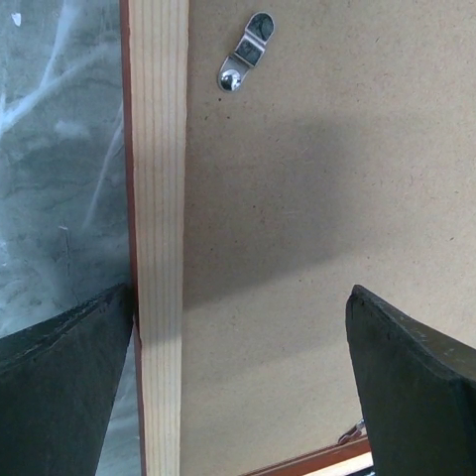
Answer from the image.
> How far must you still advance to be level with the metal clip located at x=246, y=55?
About 4.1 cm along the axis.
